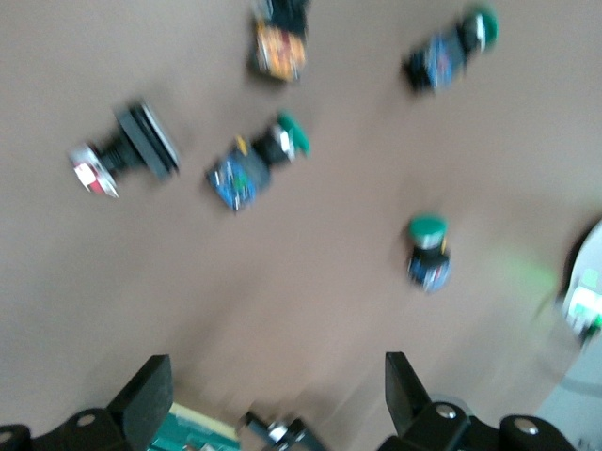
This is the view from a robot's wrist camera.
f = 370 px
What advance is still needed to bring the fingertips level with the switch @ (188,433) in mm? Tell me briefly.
I'd say 139 mm.

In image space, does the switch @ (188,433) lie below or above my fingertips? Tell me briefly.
In the camera image, the switch @ (188,433) is below the fingertips.

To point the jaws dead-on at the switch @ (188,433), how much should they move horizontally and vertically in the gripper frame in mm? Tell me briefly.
I'd say 88 mm to the left and 139 mm down.

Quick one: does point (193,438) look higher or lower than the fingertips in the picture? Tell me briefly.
Point (193,438) is lower in the picture.

